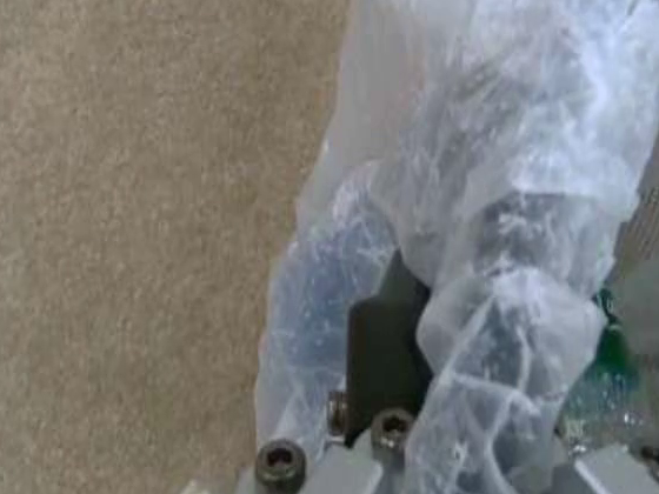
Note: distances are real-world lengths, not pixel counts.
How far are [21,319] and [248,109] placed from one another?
167 mm

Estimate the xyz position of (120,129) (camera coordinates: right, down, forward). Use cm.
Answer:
(-13.0, -5.5, 37.4)

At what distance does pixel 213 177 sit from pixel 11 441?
16.6 centimetres

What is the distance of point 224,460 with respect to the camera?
1.155ft

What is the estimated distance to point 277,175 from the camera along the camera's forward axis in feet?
1.25

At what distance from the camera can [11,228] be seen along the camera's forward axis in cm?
35.7

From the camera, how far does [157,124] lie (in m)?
0.38

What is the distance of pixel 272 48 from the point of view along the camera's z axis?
0.40 meters

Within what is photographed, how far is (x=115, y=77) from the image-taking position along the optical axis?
378 millimetres

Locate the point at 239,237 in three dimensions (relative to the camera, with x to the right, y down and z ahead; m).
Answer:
(-0.057, -0.004, 0.373)

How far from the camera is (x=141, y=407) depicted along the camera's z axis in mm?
351

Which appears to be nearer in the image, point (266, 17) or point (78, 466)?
point (78, 466)

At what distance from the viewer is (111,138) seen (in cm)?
37.2

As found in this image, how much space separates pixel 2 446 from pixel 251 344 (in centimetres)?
14.7

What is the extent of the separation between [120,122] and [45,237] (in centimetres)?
6.9

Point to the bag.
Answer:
(500,253)

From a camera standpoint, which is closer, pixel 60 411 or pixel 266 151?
pixel 60 411
